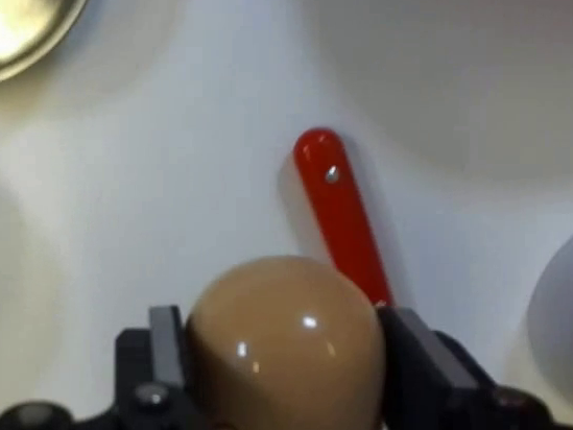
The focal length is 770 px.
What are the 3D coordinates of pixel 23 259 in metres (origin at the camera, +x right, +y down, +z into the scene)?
(-0.098, 0.016, 0.276)

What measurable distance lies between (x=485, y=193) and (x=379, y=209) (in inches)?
1.53

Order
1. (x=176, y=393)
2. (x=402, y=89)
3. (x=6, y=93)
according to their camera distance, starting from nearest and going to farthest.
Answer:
(x=176, y=393), (x=6, y=93), (x=402, y=89)

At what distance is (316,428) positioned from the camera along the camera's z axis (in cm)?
14.9

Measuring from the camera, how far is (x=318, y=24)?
284 mm

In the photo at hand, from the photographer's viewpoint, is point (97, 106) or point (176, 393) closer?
point (176, 393)

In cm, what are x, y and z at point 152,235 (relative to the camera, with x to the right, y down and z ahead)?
(-5.0, 0.7, 28.3)

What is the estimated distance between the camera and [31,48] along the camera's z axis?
0.26 m

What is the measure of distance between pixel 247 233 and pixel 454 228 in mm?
76

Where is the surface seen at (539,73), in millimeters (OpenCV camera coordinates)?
(87, -49, 299)

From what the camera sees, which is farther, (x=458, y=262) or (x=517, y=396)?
(x=458, y=262)

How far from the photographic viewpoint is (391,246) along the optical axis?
29.8 cm

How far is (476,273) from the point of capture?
0.30 meters

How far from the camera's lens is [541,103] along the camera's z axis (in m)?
0.30

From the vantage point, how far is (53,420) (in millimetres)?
111

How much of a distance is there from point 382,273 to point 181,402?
0.546 ft

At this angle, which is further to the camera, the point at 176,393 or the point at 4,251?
the point at 4,251

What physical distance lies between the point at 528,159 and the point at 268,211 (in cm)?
9.5

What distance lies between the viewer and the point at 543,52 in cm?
29.8

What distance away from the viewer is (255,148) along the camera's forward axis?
285 mm

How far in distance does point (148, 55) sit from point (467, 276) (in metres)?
0.14

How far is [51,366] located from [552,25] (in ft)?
0.72

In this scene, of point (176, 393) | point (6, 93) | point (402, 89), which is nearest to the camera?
point (176, 393)
